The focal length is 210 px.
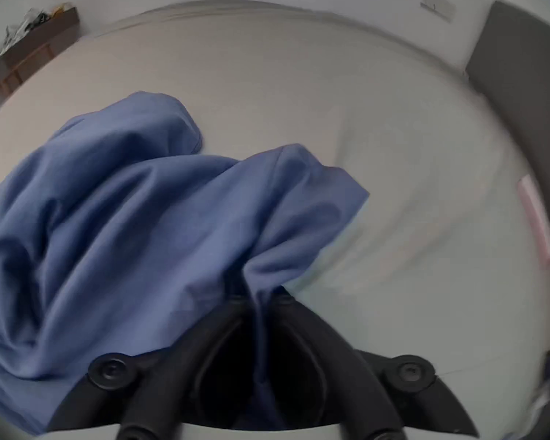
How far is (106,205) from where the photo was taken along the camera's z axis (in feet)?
0.358

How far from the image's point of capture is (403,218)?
15.2 cm

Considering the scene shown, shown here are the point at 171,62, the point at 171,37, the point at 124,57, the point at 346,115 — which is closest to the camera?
the point at 346,115

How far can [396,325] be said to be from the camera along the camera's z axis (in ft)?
0.382

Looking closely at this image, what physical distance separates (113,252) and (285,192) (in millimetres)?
117

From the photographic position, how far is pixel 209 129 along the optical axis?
17.6 centimetres

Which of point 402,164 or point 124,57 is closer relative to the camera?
point 402,164

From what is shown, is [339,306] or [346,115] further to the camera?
[346,115]

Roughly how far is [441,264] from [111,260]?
0.246m

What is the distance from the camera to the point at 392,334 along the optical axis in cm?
11.4

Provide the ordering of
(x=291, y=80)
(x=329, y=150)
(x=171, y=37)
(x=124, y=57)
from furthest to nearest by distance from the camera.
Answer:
(x=171, y=37) > (x=124, y=57) > (x=291, y=80) > (x=329, y=150)

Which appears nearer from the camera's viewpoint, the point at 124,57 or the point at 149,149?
the point at 149,149

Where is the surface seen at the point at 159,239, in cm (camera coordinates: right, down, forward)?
(-7.6, 1.4, 12.2)

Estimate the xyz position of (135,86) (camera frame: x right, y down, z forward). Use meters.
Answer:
(-0.204, -0.192, 0.213)

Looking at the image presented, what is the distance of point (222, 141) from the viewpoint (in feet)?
0.561

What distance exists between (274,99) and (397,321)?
23.6cm

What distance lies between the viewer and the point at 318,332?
0.070 metres

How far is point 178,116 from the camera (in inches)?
5.97

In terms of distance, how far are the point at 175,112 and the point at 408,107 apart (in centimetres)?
30.3

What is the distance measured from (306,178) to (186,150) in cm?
10.4

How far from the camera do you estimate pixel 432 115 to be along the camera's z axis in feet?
0.772

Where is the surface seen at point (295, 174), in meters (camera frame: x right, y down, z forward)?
(0.013, -0.028, 0.125)

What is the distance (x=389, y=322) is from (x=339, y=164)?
0.430 feet
